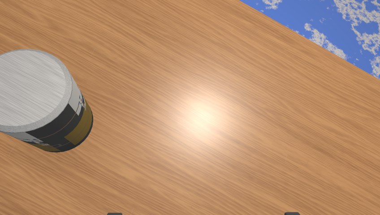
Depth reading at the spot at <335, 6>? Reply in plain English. Around 160 cm.
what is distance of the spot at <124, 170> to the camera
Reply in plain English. Roughly 29 cm from the viewpoint.
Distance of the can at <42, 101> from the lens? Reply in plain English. Its depth is about 19 cm.
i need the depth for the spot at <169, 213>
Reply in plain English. Its depth is about 28 cm.
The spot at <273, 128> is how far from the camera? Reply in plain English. It's about 35 cm away.
